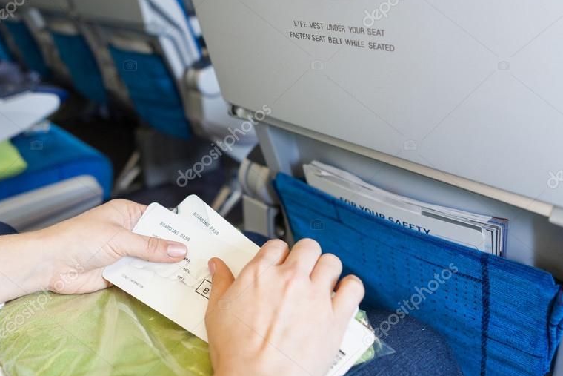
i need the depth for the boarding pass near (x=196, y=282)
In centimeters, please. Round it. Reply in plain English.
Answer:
In this image, the depth of the boarding pass near (x=196, y=282) is roughly 61 cm.
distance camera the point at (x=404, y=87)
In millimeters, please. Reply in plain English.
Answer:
In this image, the depth of the point at (x=404, y=87) is roughly 619 mm.
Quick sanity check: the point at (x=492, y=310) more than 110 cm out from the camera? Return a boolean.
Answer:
false
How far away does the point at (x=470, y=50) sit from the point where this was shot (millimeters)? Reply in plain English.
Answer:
The range from the camera to the point at (x=470, y=50) is 562 mm.
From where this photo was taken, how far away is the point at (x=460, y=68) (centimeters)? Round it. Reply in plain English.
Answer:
Relative to the camera, the point at (x=460, y=68) sits at a depth of 57 cm.
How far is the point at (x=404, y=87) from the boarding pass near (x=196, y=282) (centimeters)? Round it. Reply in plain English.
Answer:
Measured in 3D, the distance from the point at (x=404, y=87) to the boarding pass near (x=196, y=282) is 23 cm.
